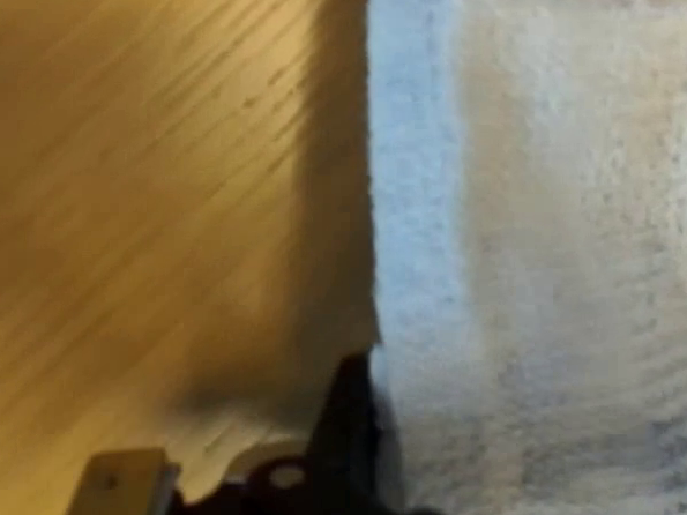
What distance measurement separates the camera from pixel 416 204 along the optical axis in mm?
144

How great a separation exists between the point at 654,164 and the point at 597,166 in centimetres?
1.1

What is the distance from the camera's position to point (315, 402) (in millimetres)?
153

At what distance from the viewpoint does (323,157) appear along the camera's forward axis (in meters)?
0.142

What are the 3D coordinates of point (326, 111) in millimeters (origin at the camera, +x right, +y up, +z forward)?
(-2, 24, 140)

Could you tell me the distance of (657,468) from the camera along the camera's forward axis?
5.90 inches

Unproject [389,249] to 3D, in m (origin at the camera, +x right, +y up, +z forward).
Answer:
(0.008, 0.001, 0.145)

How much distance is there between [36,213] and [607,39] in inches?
3.88

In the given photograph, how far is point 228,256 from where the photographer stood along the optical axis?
140 millimetres

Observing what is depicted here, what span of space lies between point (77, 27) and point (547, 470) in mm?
104

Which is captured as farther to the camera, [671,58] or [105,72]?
[671,58]

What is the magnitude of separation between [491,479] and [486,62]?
72mm

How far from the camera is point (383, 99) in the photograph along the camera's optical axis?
0.459ft

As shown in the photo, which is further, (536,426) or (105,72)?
(536,426)

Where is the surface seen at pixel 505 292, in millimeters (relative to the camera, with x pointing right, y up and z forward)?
(29, -6, 148)

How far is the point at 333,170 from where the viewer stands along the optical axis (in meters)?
0.143

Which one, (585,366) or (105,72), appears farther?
(585,366)

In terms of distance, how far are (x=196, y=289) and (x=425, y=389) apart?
41 millimetres

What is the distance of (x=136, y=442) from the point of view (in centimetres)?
14.2

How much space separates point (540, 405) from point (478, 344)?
0.017 m

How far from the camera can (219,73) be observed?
132 mm
